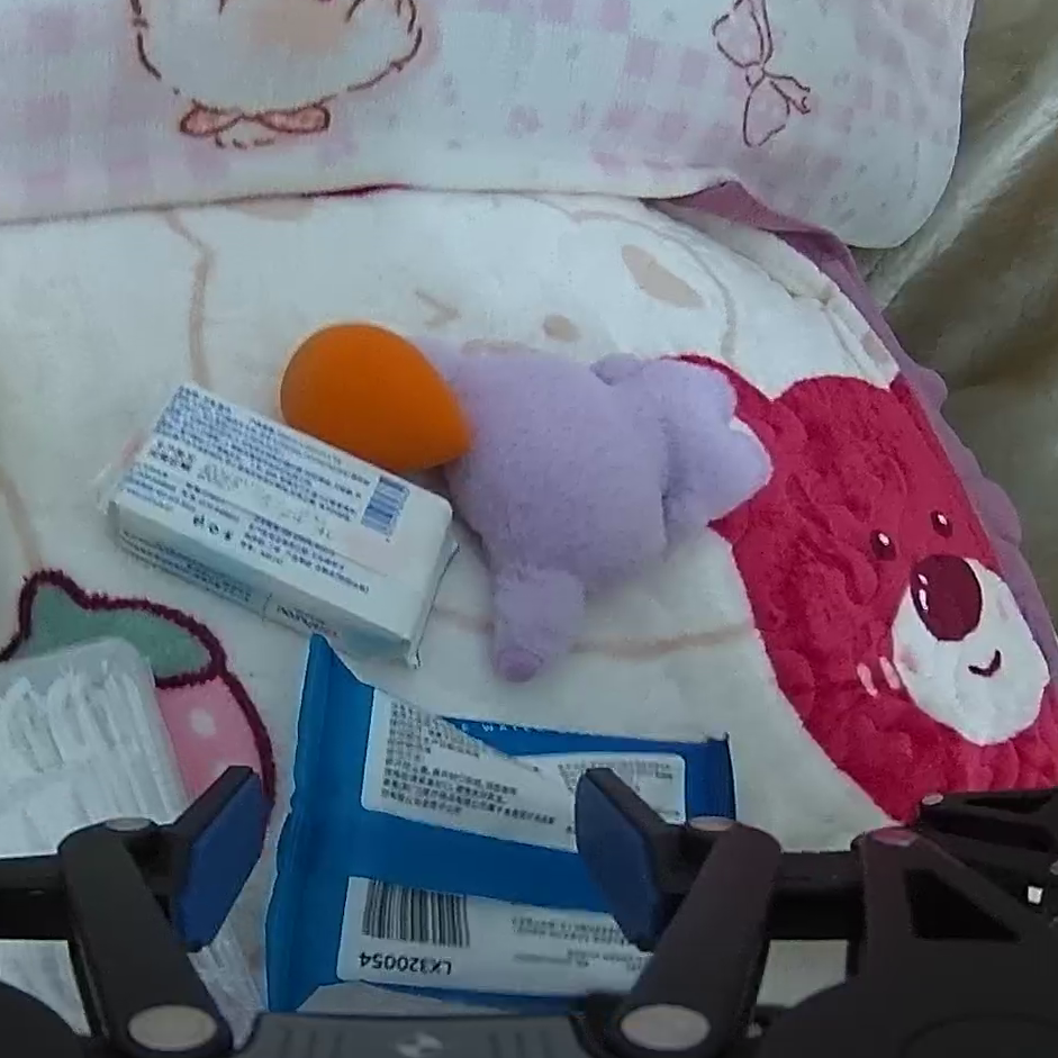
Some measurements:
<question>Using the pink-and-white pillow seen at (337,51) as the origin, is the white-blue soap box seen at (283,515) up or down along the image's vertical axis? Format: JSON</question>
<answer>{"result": "down"}</answer>
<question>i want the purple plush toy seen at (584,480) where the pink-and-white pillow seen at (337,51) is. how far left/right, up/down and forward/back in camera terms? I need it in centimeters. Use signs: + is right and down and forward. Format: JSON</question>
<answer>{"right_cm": -6.9, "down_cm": -14.6, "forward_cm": 1.6}</answer>
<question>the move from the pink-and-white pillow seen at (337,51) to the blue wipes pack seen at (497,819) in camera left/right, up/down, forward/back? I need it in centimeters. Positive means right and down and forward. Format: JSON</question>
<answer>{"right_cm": 4.3, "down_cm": 22.5, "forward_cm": -5.2}</answer>
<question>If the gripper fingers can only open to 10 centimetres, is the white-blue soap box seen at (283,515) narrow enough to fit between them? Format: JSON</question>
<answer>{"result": true}</answer>
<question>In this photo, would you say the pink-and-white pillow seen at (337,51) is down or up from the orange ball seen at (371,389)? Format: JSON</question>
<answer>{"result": "up"}</answer>
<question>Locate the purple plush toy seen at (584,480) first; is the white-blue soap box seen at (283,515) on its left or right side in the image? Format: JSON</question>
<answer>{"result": "left"}</answer>
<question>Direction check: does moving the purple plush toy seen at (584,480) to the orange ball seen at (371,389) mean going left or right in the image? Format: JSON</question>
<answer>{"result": "left"}</answer>
